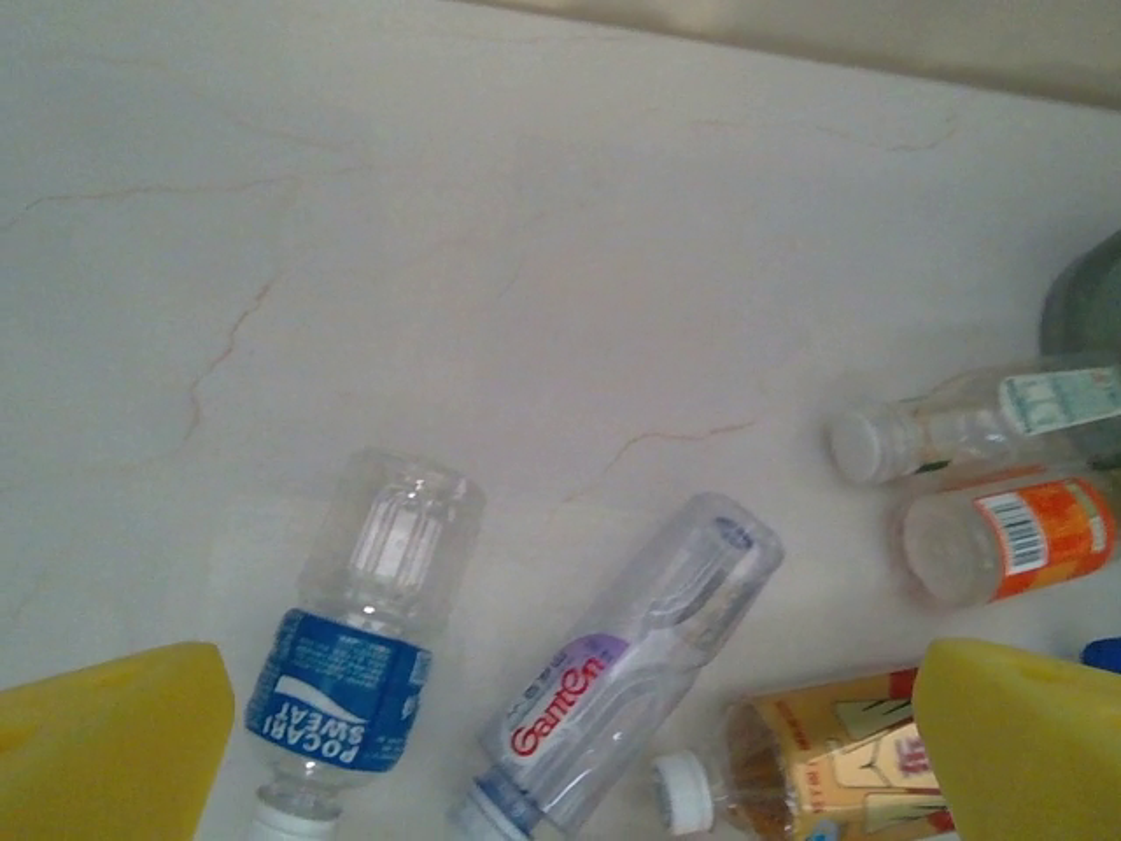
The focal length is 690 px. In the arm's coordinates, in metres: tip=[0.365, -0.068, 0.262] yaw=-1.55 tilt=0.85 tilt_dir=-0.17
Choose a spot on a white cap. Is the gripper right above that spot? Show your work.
White cap: at (678, 771)
Going straight down, the gripper lands at: (463, 688)
Offset right in the image ~ 0.085 m
Offset up in the image ~ -0.034 m
Image right, in the arm's axes = (cos(yaw), sin(yaw)) = (cos(-1.55), sin(-1.55)) = (0.021, -1.000)
Image up, in the arm's axes = (-sin(yaw), cos(yaw)) = (1.000, 0.021)
Move = offset right * image right + offset up * image up = 0.085 * (0.021, -1.000) + (-0.034) * (1.000, 0.021) = (-0.032, -0.086) m
New position = tip + move = (0.365, -0.068) + (-0.032, -0.086) = (0.333, -0.154) m
Distance to move = sqrt((-0.032)**2 + (-0.086)**2) = 0.092 m
Lined up (within 0.02 m)? 0.092 >= 0.02, so no
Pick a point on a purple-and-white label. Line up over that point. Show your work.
Purple-and-white label: at (547, 705)
Going straight down, the gripper lands at: (463, 688)
Offset right in the image ~ 0.030 m
Offset up in the image ~ -0.008 m
Image right, in the arm's axes = (cos(yaw), sin(yaw)) = (cos(-1.55), sin(-1.55)) = (0.021, -1.000)
Image up, in the arm's axes = (-sin(yaw), cos(yaw)) = (1.000, 0.021)
Move = offset right * image right + offset up * image up = 0.030 * (0.021, -1.000) + (-0.008) * (1.000, 0.021) = (-0.007, -0.030) m
New position = tip + move = (0.365, -0.068) + (-0.007, -0.030) = (0.358, -0.098) m
Distance to move = sqrt((-0.007)**2 + (-0.030)**2) = 0.031 m
Lined up to begin with (within 0.02 m)? 0.031 >= 0.02, so no
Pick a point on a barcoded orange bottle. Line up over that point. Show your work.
Barcoded orange bottle: at (978, 544)
Going straight down, the gripper lands at: (463, 688)
Offset right in the image ~ 0.231 m
Offset up in the image ~ 0.059 m
Image right, in the arm's axes = (cos(yaw), sin(yaw)) = (cos(-1.55), sin(-1.55)) = (0.021, -1.000)
Image up, in the arm's axes = (-sin(yaw), cos(yaw)) = (1.000, 0.021)
Move = offset right * image right + offset up * image up = 0.231 * (0.021, -1.000) + 0.059 * (1.000, 0.021) = (0.064, -0.230) m
New position = tip + move = (0.365, -0.068) + (0.064, -0.230) = (0.429, -0.298) m
Distance to move = sqrt(0.064**2 + (-0.230)**2) = 0.239 m
Lined up to begin with (within 0.02 m)? 0.239 >= 0.02, so no
